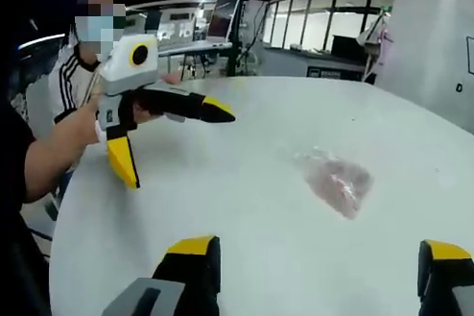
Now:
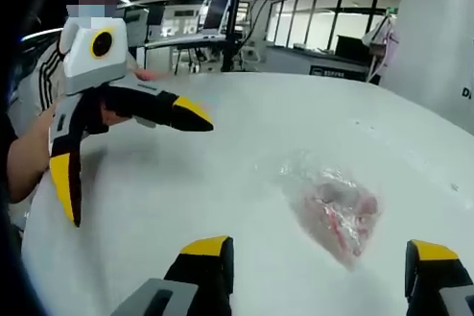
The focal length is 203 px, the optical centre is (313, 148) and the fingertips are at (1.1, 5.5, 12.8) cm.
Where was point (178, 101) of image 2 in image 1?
[206, 99]
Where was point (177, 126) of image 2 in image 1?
[206, 119]
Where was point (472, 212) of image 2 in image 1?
[464, 201]
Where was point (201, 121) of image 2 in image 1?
[226, 115]
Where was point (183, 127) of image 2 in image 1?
[211, 120]
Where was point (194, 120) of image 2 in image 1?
[220, 114]
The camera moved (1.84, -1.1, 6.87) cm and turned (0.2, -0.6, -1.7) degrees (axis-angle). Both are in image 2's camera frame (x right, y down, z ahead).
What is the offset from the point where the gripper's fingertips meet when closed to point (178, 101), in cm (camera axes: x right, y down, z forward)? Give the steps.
In image 1: (206, 99)
Lens distortion: too large to triangulate
Estimated depth ~ 17.4 cm
Right of the camera ~ -14.0 cm
Down from the camera ~ -4.9 cm
From the fingertips = (right, down, depth) - fingertips = (-14.0, -4.9, 17.4) - (1.1, 5.5, 12.8) = (-15.1, -10.4, 4.6) cm
Between the fingers? no
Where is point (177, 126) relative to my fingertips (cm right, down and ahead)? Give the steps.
In image 1: (206, 119)
Lens distortion: too large to triangulate
Estimated depth ~ 17.6 cm
Right of the camera ~ -14.0 cm
Down from the camera ~ -2.3 cm
From the fingertips = (right, down, depth) - fingertips = (-14.0, -2.3, 17.6) - (1.1, 5.5, 12.8) = (-15.1, -7.8, 4.8) cm
Between the fingers? no
